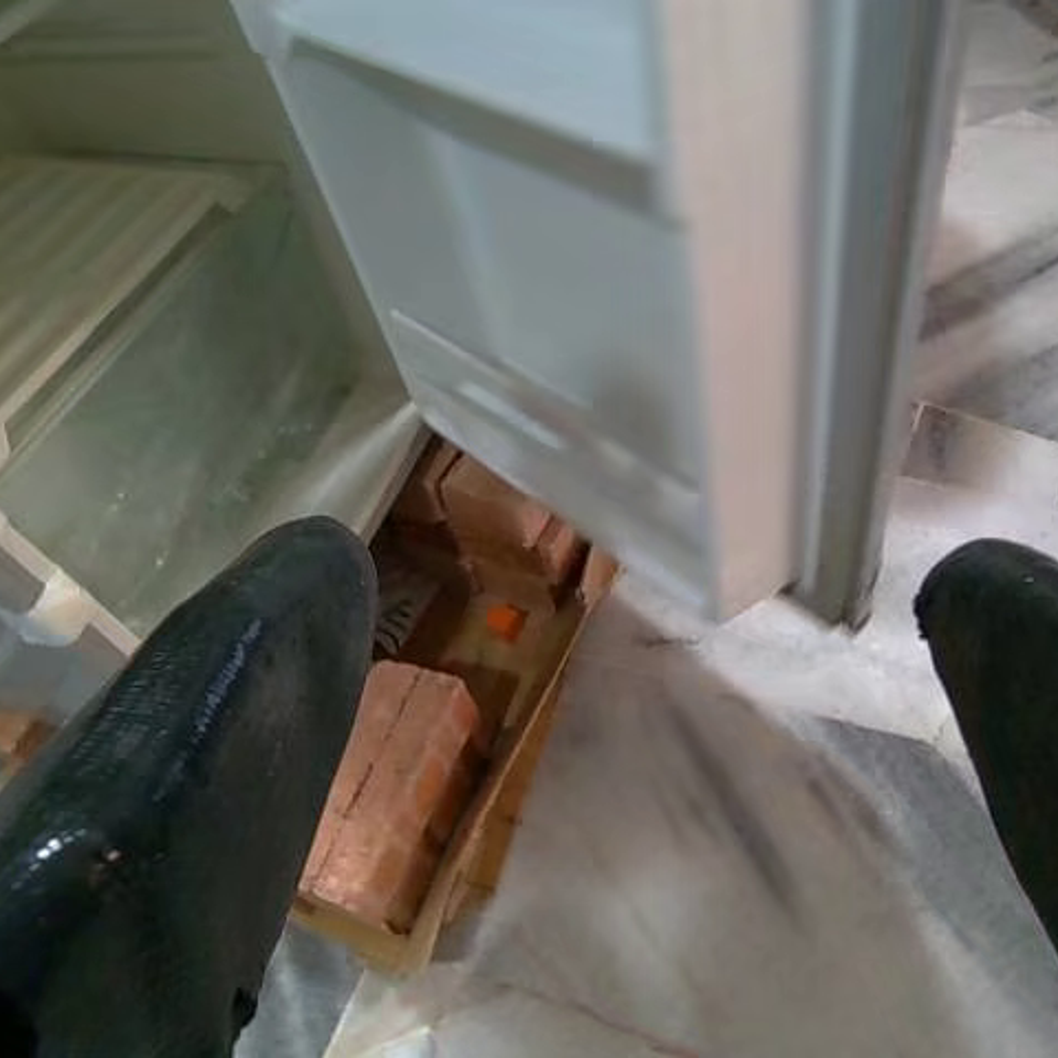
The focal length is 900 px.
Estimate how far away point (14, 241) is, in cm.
75.0
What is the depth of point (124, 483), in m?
0.66
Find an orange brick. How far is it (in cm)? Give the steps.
Pixel: (488, 508)
Edges: (441, 482), (533, 542)
Apparent span = √((533 - 441)² + (542 - 482)²) = 110 px
True span ≈ 11.0 cm
Distance from the camera = focal length · true span / apparent span = 900 · 11.0 / 110 = 90.0 cm
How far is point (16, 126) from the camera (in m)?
0.79
